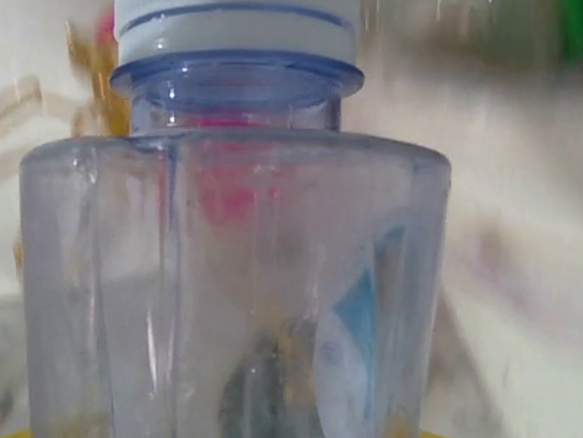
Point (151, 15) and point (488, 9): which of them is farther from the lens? point (488, 9)
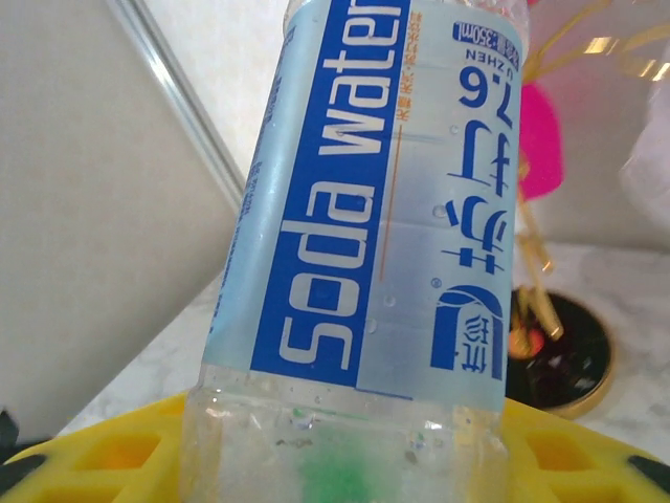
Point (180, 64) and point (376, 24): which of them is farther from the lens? point (180, 64)
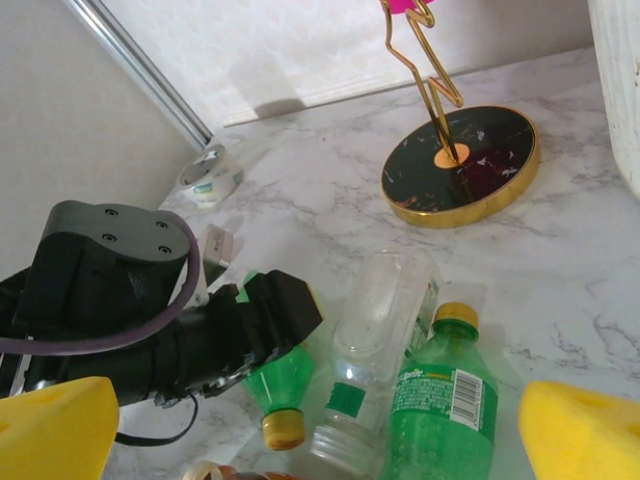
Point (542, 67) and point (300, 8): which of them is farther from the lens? point (300, 8)
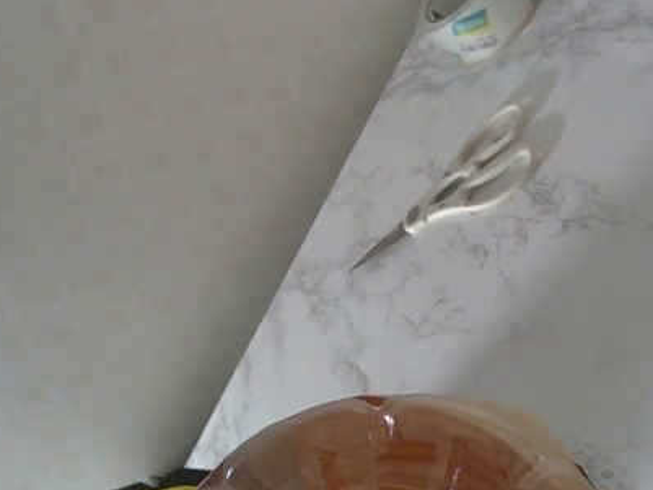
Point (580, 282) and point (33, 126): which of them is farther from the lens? point (33, 126)
